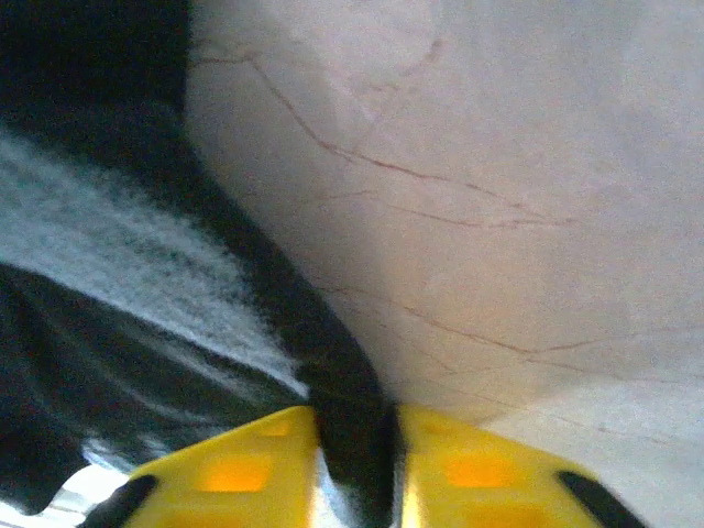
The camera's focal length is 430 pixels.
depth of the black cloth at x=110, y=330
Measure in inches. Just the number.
3.6
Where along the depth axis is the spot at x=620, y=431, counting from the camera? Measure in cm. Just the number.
7.8
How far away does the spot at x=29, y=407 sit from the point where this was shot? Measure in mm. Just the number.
111
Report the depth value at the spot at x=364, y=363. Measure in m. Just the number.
0.082
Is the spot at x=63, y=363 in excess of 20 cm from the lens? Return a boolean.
False
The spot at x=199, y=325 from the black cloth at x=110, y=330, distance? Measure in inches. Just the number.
1.1
